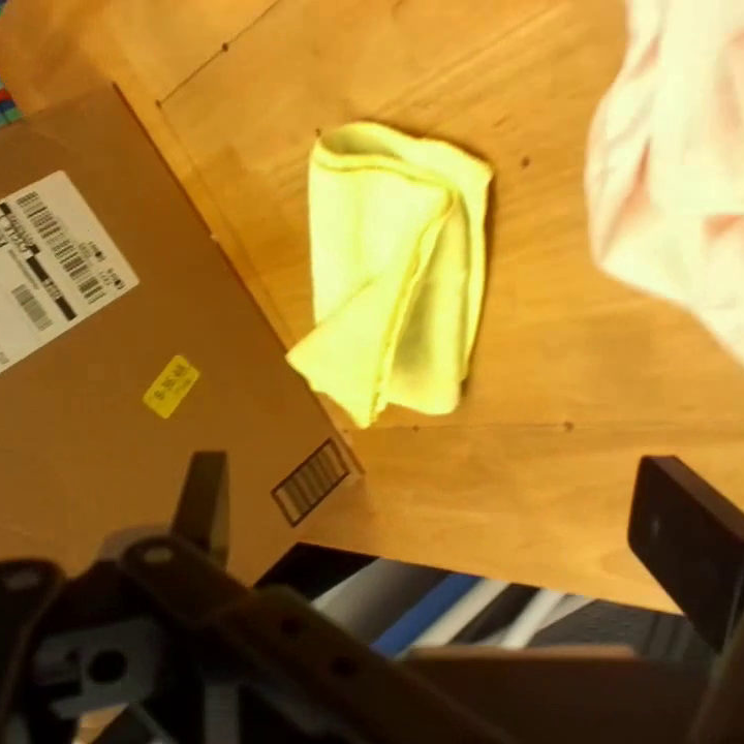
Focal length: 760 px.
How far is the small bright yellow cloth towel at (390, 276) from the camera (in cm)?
45.0
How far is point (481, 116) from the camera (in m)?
0.399
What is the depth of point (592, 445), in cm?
47.4
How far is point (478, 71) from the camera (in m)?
0.386
